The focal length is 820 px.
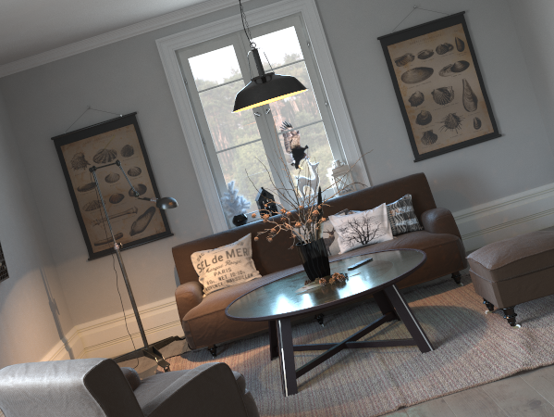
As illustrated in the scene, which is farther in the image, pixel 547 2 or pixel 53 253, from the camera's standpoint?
pixel 53 253

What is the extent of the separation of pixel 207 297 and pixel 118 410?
2917mm

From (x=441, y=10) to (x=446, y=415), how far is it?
429cm

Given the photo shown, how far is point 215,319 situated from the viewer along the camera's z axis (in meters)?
5.96

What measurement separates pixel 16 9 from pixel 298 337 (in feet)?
9.84

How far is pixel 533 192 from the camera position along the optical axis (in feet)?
23.9

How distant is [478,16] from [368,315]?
2.91 metres

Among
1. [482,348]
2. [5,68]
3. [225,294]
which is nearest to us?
[482,348]

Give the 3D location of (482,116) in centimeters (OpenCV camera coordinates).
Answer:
(178, -80, 720)

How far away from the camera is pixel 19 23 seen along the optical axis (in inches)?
223

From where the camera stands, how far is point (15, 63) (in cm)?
702

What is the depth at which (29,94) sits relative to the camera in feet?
23.3

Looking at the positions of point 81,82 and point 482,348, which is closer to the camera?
point 482,348

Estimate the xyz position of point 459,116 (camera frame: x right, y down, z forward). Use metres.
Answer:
(1.58, -0.80, 7.19)

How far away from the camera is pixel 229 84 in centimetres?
720

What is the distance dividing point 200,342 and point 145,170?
1836 mm

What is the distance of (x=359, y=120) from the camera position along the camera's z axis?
7.21 m

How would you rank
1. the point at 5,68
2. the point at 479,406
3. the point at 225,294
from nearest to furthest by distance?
the point at 479,406 < the point at 225,294 < the point at 5,68

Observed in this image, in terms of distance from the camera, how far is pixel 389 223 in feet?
21.0

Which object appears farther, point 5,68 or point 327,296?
point 5,68

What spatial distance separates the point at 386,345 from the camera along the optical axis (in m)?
4.99

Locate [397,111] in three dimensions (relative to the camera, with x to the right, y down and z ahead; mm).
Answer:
(1051, -848, 7211)

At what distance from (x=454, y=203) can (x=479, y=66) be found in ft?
3.99
